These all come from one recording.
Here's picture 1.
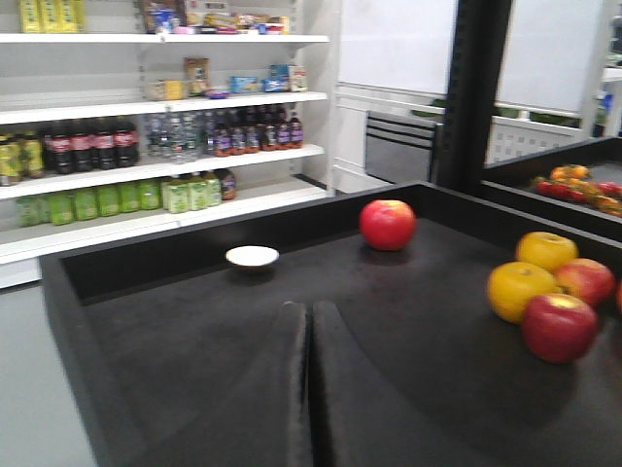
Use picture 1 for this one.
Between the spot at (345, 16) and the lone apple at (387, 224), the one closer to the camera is the lone apple at (387, 224).
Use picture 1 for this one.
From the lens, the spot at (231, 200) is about 2.70 meters away.
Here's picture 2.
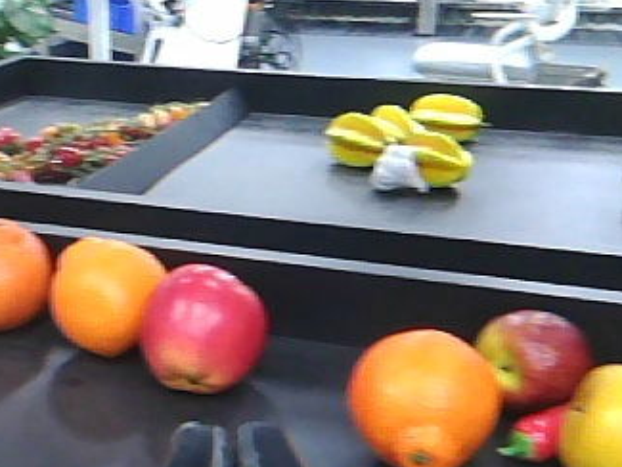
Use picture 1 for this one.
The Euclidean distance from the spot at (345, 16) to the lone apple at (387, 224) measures 1.71 meters.
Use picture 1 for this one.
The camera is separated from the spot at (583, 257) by 0.77 meters.
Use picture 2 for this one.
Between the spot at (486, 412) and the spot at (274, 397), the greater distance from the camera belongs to the spot at (274, 397).
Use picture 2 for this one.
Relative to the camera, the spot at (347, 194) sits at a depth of 1.19 meters.
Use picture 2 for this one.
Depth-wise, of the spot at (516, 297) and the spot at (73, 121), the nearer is the spot at (516, 297).
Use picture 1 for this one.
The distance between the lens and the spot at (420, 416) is 0.07 meters.
